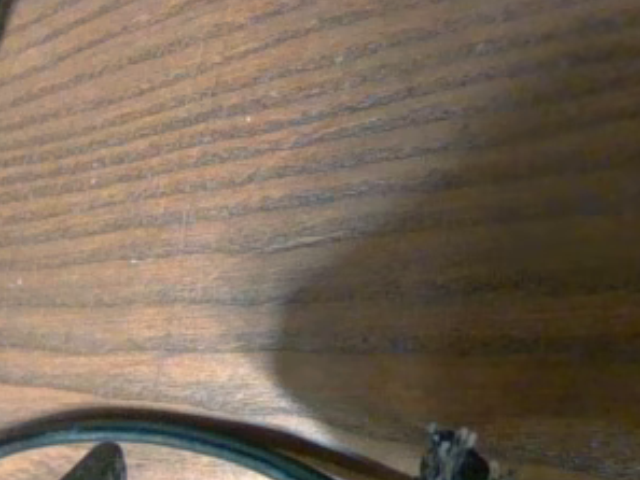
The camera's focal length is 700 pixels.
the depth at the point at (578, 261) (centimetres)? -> 9.4 centimetres
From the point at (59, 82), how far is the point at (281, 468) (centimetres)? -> 8.5 centimetres
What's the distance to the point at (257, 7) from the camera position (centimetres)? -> 11.3 centimetres
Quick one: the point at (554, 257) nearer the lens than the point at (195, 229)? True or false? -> True
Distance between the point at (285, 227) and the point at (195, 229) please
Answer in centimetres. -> 1.9 centimetres
